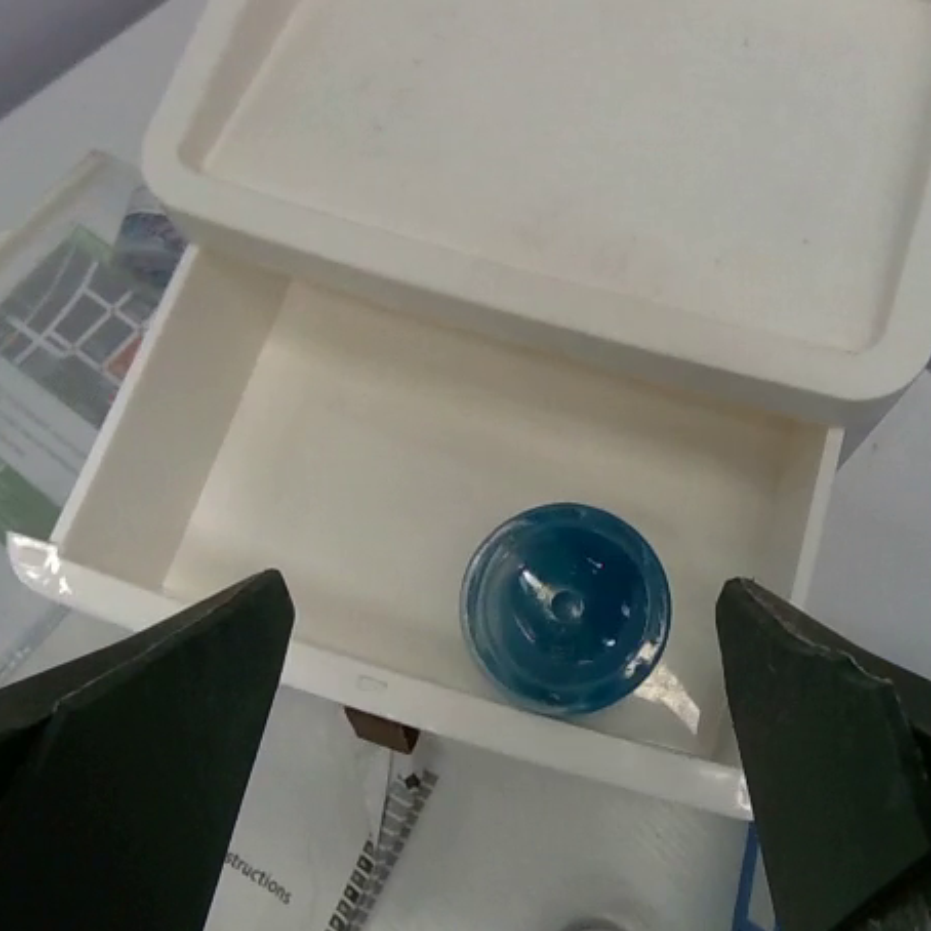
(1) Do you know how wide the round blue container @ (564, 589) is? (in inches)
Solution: 2.5 inches, roughly.
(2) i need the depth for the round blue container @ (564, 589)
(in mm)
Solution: Its depth is about 246 millimetres.
